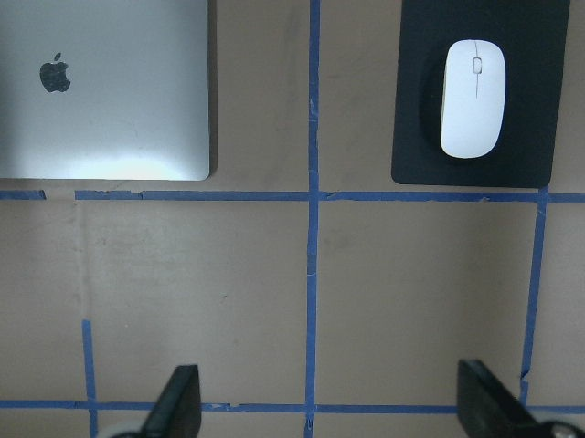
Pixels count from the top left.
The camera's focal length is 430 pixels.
Which sits closer to the camera, the spot at pixel (x=424, y=76) or the spot at pixel (x=468, y=372), in this frame?
Between the spot at pixel (x=424, y=76) and the spot at pixel (x=468, y=372), the one more in the foreground is the spot at pixel (x=468, y=372).

In this photo, does the spot at pixel (x=53, y=318) lie less than 0.3m from the point the shot was taken from? (Y/N)
N

Not the pixel distance, the real one: how far is the spot at pixel (x=468, y=372) from the spot at pixel (x=404, y=50)?
Measured point to point, the spot at pixel (x=468, y=372) and the spot at pixel (x=404, y=50) are 0.358m apart.

Say the depth of the spot at pixel (x=479, y=211).
Looking through the camera, the spot at pixel (x=479, y=211) is about 0.442m away.

